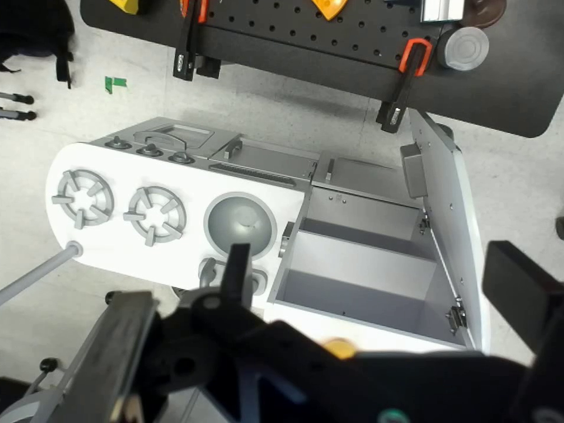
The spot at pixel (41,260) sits 168 centimetres from the camera.
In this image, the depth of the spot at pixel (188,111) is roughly 135 centimetres.
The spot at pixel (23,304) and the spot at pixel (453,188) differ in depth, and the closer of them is the spot at pixel (453,188).
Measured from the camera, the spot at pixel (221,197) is 94 centimetres away.
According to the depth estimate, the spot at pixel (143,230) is 99 centimetres from the camera.
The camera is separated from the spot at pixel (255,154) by 113 centimetres.
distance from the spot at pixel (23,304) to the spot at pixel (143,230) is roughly 114 centimetres
